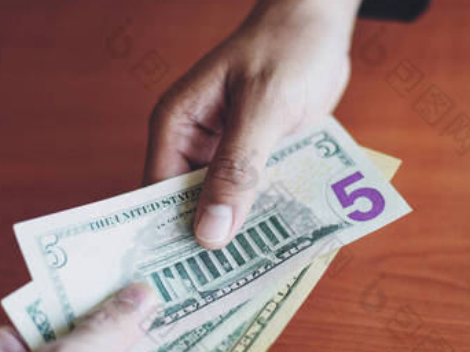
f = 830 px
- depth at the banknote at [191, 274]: 33.1 cm
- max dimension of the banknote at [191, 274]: 15.3 cm
